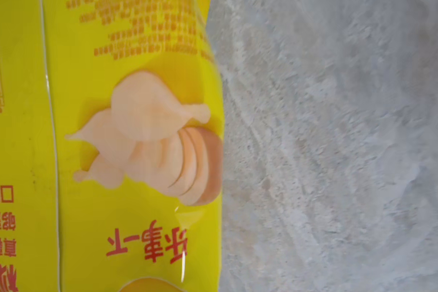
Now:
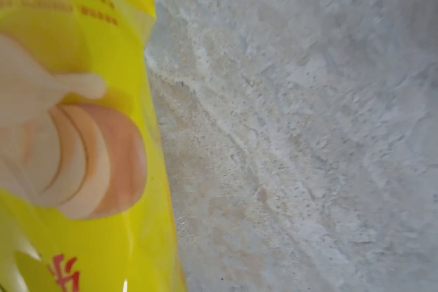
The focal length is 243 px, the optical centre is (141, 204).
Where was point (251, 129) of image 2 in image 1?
[268, 126]
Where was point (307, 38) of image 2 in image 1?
[328, 60]
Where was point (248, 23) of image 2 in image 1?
[284, 31]
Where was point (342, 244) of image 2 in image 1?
[316, 231]
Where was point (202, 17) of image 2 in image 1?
[246, 12]
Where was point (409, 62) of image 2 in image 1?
[393, 100]
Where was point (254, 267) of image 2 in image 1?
[248, 241]
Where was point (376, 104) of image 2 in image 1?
[364, 128]
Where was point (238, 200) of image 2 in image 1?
[246, 185]
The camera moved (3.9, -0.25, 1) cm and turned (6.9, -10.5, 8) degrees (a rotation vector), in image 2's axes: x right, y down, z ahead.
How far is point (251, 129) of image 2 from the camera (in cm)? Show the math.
Same point in image 1: (268, 126)
Lens distortion: small, but non-square pixels can throw off triangulation
Depth ≈ 12.1 cm
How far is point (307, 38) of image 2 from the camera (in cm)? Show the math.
Same point in image 1: (328, 60)
Lens distortion: small, but non-square pixels can throw off triangulation
Depth ≈ 11.2 cm
